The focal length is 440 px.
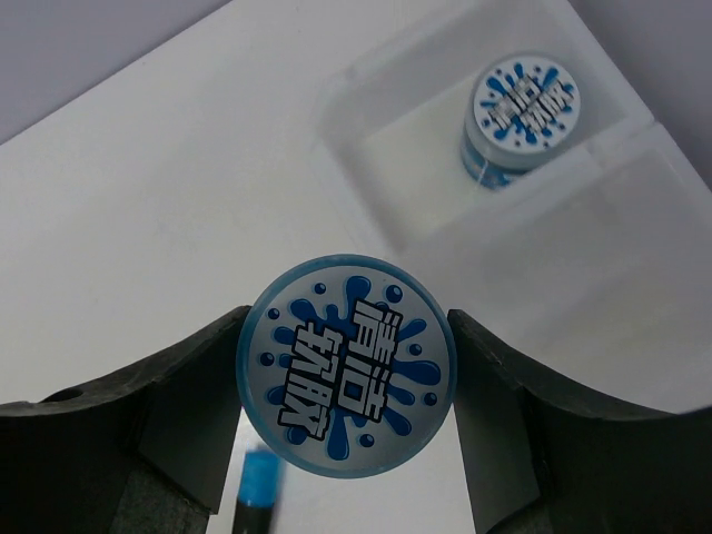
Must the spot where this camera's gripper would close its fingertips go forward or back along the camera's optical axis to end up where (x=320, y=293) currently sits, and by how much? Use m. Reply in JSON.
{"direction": "back", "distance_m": 0.029}

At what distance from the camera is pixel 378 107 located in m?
0.29

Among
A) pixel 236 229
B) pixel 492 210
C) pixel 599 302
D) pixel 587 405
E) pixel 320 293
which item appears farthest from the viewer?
pixel 236 229

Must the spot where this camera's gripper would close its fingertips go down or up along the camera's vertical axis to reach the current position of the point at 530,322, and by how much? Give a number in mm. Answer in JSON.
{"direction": "down", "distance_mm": 21}

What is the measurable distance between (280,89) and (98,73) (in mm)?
170

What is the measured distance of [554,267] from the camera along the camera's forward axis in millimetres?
300

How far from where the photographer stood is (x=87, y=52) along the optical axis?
1.195 ft

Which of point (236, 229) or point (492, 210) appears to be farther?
point (236, 229)

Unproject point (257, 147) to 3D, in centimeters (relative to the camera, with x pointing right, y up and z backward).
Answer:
(-8.7, 9.3, -34.8)

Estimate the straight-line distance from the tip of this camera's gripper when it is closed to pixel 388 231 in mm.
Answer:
182

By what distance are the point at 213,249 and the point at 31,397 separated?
19.6 centimetres

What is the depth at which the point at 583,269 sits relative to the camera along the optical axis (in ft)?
0.98

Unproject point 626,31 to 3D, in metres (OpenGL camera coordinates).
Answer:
(0.190, 0.169, -0.315)

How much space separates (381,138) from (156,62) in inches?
8.28

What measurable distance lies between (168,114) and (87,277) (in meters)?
0.15

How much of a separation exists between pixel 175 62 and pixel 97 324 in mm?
228

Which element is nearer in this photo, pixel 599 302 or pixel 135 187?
pixel 599 302

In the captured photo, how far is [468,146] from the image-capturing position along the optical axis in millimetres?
274

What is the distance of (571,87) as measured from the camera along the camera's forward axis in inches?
9.48

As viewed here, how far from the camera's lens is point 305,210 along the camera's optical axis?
0.34 metres

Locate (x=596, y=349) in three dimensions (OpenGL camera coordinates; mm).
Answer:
(155, -58, -291)

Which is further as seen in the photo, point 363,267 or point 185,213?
point 185,213

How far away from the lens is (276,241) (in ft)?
1.10

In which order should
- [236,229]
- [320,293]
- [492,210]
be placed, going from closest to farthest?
[320,293] → [492,210] → [236,229]

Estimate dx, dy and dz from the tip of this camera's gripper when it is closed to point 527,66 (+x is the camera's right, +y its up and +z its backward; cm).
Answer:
(9.8, 13.1, -9.7)

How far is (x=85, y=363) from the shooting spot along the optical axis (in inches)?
13.76

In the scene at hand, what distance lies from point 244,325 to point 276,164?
0.25m
